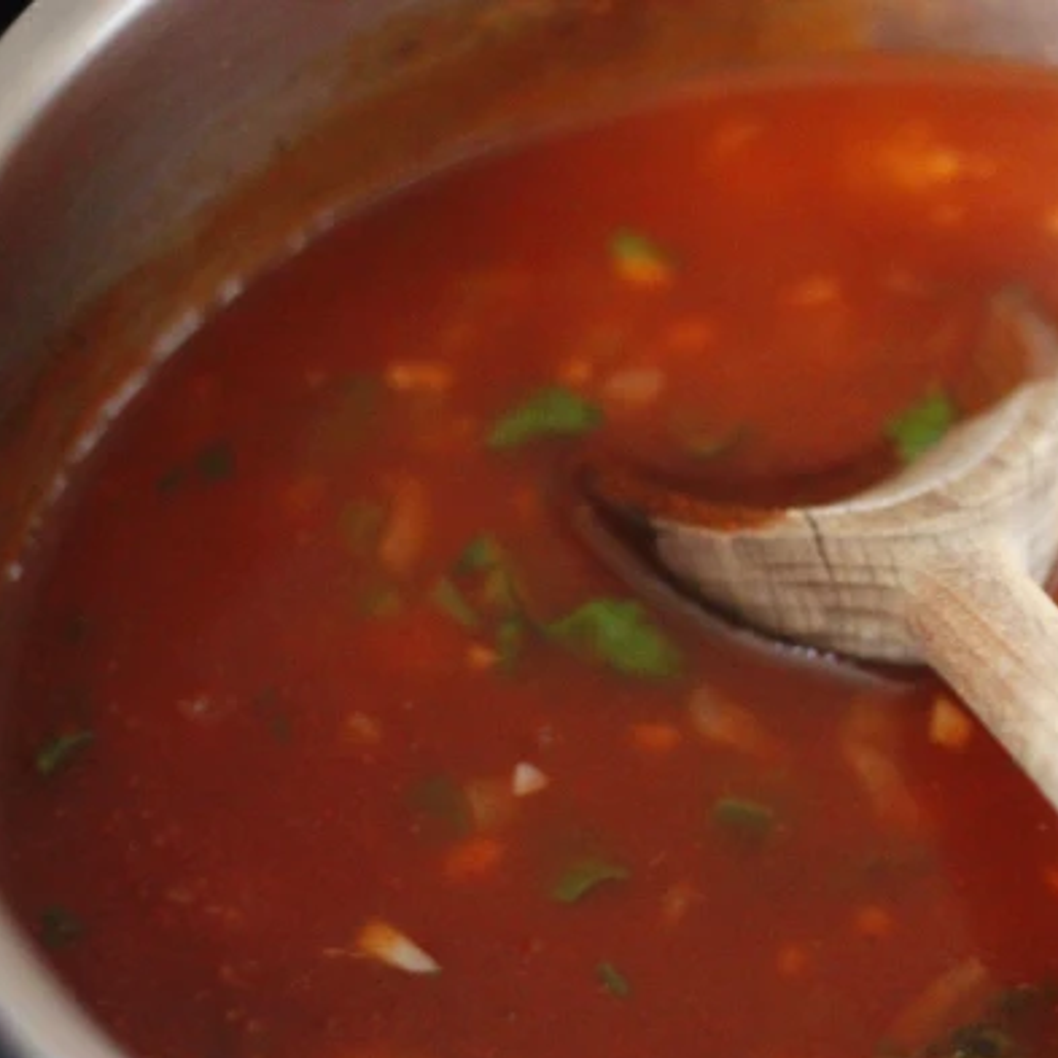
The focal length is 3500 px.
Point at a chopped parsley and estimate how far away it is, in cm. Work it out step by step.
Position in the image: (617, 639)
Endpoints: (555, 620), (682, 660)
Size in pixels = √((682 − 555)² + (660 − 620)²) = 133 px
True size ≈ 1.4 cm
Depth = focal length × true size / size in pixels = 3500 × 1.4 / 133 = 36.8 cm
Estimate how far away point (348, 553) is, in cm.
37.7
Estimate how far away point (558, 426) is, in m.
0.391
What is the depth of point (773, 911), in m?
0.351
